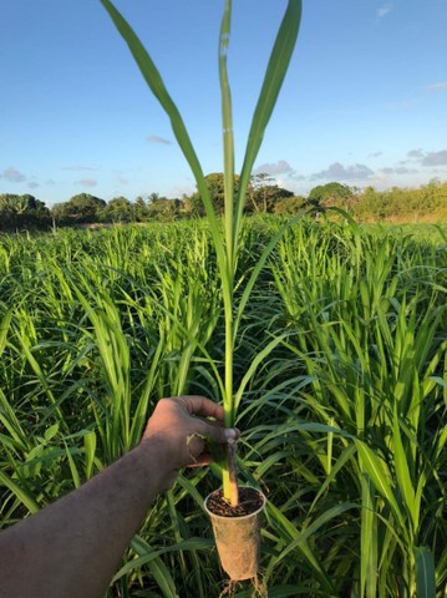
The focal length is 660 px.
The segment joining the small plant pot near x=237, y=531 and the green leaf near x=379, y=476 has a length of 0.310 m.
A gripper closing on the green leaf near x=379, y=476 needs an opening of about 0.031 m.
The maximum extent of the small plant pot near x=237, y=531 is roughly 0.119 m.
The small plant pot near x=237, y=531 has a depth from the camera of 0.855 m.
